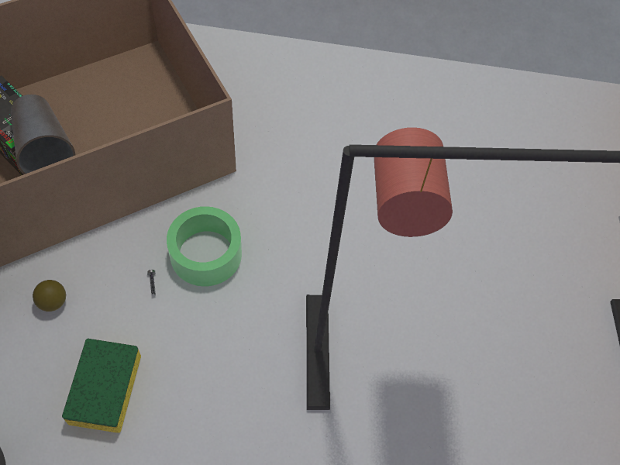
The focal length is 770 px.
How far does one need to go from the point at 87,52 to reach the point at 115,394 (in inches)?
22.75

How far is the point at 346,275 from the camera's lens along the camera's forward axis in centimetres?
109.1

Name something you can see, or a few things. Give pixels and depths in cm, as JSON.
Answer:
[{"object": "mug", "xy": [406, 186], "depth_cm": 69.1}, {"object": "ball", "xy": [49, 295], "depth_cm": 101.0}, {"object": "cup", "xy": [36, 125], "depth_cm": 99.7}, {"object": "sponge", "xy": [102, 385], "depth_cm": 96.0}]

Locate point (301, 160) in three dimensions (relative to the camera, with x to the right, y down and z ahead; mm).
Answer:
(-13, -111, 1185)

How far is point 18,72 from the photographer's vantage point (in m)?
1.198

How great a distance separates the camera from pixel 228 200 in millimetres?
1143

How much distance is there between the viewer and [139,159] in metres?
1.028

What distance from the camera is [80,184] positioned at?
1.011 m

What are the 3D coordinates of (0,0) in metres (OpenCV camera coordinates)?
(-0.534, -0.400, 1.321)

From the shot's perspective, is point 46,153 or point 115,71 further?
point 115,71

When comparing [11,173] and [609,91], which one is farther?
[609,91]

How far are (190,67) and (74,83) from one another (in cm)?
21.6

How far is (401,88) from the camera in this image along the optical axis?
1.267 meters

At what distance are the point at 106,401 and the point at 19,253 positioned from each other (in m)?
0.263

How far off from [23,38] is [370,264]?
619 millimetres

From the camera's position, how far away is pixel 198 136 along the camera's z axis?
1052 millimetres

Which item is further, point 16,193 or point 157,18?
point 157,18

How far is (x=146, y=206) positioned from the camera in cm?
112.7
